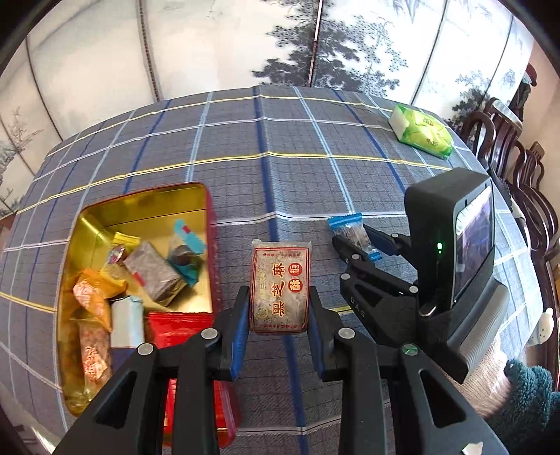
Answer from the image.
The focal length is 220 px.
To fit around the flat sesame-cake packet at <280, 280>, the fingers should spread 1.2 inches.
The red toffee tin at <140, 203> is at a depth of 8.0 inches.
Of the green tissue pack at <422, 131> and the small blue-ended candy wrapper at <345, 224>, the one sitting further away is the green tissue pack.
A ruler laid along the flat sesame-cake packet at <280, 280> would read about 1.9 inches.
